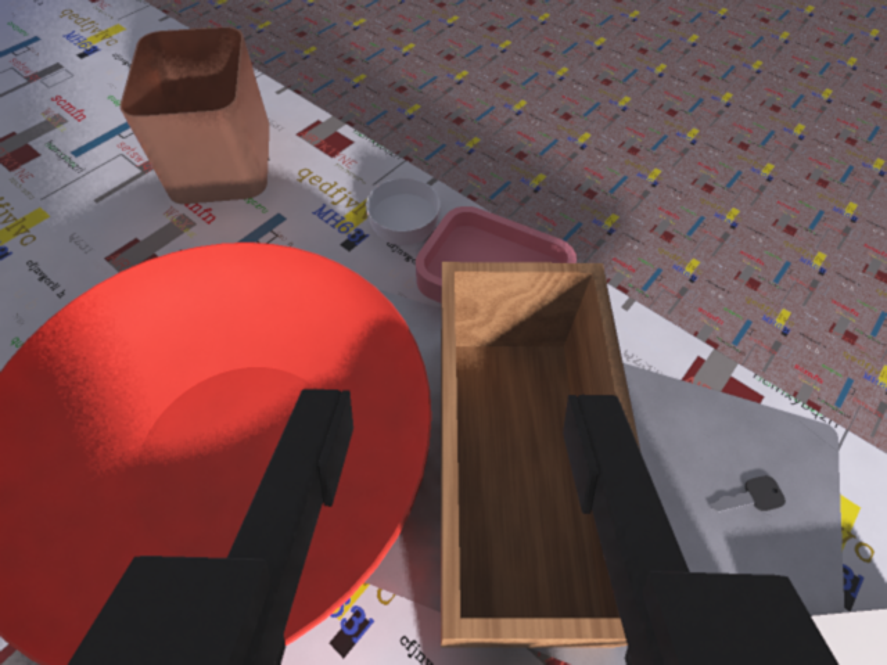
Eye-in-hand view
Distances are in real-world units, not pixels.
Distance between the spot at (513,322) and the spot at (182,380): 24 cm
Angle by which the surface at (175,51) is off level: 90°
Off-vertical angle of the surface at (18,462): 36°
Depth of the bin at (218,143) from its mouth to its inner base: 9 cm
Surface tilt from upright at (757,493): 89°
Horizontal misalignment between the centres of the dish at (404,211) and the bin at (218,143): 20 cm
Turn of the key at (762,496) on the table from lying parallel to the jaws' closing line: 15°
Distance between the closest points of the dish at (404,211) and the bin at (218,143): 10 cm
